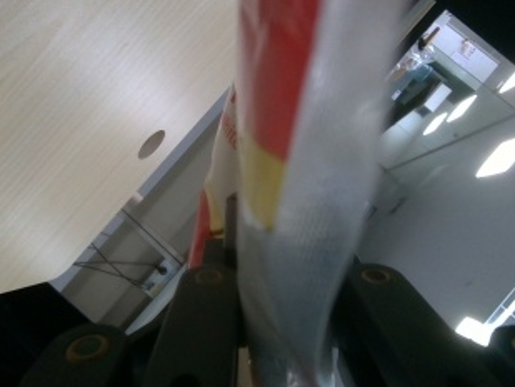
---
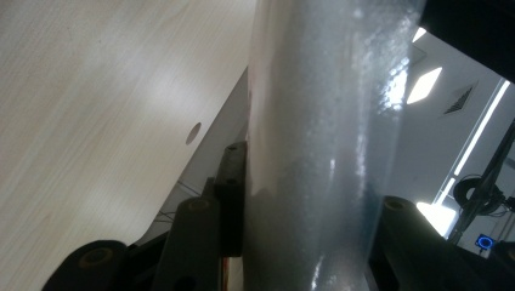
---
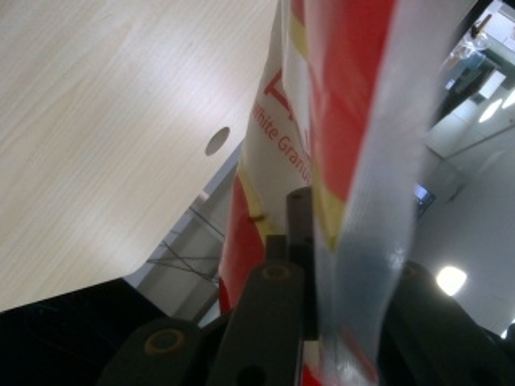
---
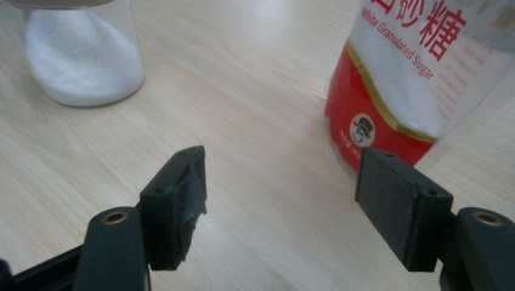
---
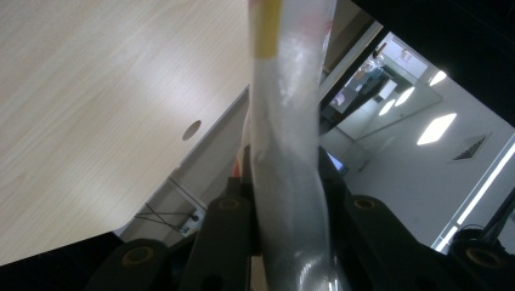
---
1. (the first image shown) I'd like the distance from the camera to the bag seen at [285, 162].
6.9 cm
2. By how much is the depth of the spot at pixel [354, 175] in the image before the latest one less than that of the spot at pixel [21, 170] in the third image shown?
6.6 cm
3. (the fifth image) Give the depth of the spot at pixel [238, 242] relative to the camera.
6.1 cm
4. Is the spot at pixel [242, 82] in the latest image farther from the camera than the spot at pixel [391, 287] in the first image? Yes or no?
yes
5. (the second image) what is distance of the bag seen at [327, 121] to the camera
6.1 cm
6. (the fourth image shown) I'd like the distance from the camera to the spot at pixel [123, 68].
20.4 cm
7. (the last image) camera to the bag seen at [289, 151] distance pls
7.1 cm
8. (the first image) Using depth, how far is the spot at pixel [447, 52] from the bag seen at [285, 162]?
454.4 cm
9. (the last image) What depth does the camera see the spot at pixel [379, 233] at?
6.1 cm
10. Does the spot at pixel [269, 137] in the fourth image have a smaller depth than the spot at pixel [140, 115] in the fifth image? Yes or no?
yes
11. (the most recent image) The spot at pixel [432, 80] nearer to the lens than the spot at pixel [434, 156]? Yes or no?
no
